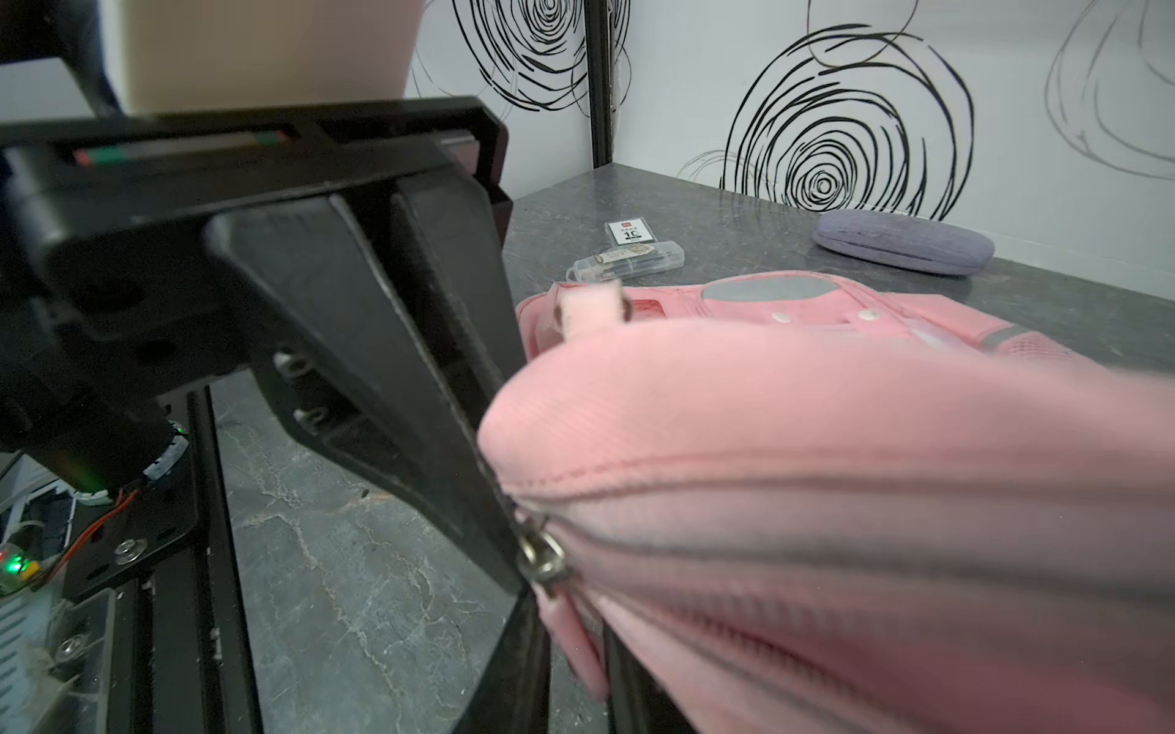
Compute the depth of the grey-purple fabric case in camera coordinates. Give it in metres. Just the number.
0.425

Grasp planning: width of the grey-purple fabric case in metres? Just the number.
0.052

